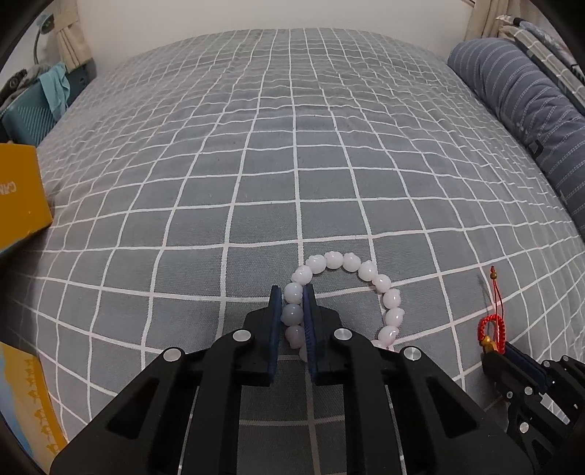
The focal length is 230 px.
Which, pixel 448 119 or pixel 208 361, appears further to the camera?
pixel 448 119

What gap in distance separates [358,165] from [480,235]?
13.7 cm

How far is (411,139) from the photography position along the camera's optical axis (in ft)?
0.77

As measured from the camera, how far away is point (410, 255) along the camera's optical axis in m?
0.14

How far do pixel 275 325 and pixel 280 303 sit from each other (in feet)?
0.07

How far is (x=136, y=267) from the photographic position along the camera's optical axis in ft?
0.44

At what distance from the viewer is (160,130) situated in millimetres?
249

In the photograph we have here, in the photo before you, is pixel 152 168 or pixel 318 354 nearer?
pixel 318 354

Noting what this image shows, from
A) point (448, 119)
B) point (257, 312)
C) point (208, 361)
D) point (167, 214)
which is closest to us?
point (208, 361)

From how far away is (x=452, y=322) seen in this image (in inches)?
4.41

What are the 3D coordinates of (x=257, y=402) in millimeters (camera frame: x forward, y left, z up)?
(93, 17, -84)

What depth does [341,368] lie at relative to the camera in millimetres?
65

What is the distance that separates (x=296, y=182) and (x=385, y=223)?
0.255ft

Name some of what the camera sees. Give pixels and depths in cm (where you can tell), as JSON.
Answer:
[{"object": "white bead bracelet", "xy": [351, 281]}, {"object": "grey checked bedspread", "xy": [277, 153], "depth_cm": 20.5}, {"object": "blue striped bolster pillow", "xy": [530, 109]}, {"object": "red bracelet", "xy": [491, 329]}, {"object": "yellow box", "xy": [18, 197]}]

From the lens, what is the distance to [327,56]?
423 mm

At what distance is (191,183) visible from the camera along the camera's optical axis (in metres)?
0.18

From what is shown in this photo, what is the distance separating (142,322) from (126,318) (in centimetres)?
1.5

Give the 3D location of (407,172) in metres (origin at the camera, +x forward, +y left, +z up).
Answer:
(0.195, -0.116, 0.067)
